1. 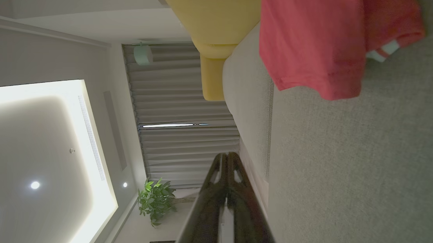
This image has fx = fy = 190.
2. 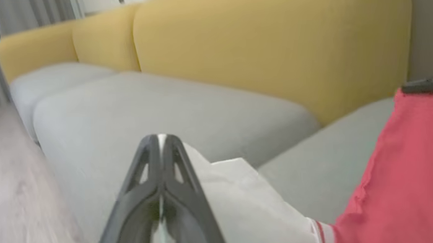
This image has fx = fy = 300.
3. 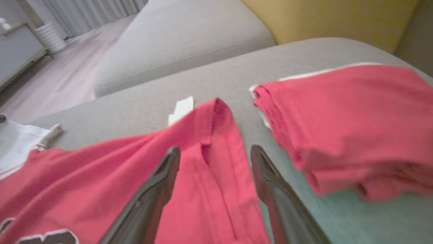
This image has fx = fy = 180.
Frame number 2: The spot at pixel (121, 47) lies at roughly 1.62 m from the camera.
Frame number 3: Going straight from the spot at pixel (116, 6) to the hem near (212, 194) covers 3.81 m.
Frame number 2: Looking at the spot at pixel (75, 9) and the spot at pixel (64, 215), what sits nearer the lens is the spot at pixel (64, 215).
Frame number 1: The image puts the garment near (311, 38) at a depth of 0.13 m.
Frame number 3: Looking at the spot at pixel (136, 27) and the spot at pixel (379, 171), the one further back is the spot at pixel (136, 27).
